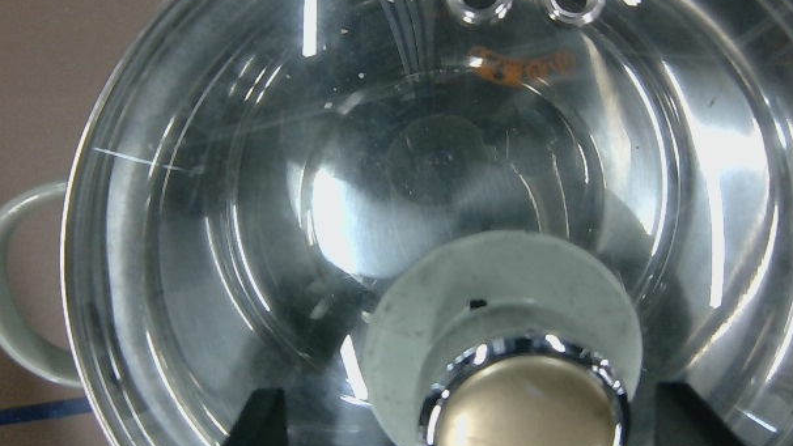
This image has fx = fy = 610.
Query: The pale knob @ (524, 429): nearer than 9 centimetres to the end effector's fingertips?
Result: Yes.
